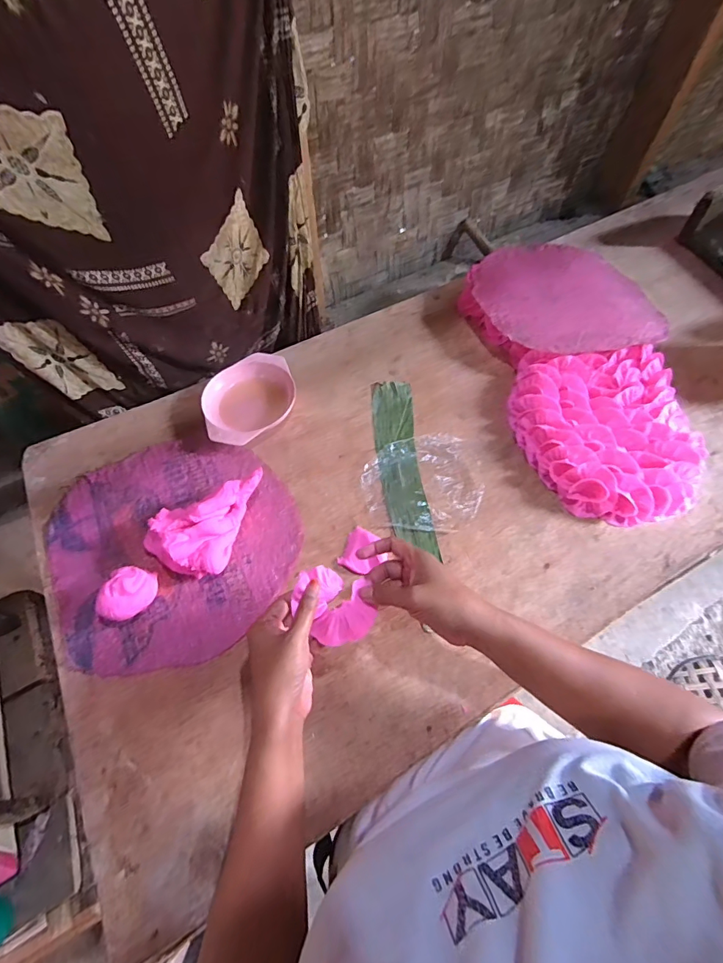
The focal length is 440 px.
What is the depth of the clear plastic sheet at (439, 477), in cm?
63.3
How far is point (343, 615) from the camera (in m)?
0.43
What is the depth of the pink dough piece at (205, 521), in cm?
57.7
